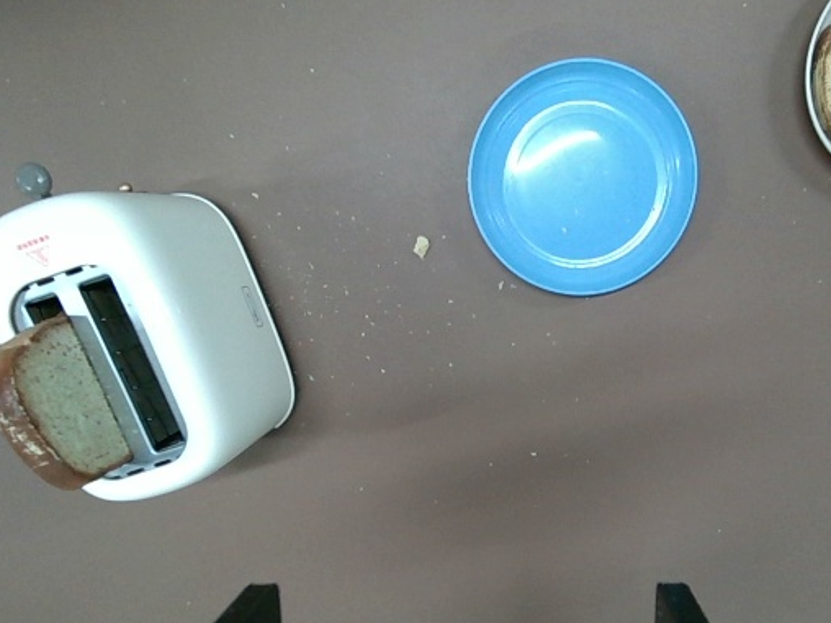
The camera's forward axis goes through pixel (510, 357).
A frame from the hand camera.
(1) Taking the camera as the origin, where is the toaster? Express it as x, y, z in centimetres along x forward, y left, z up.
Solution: (43.6, 24.9, 5.5)
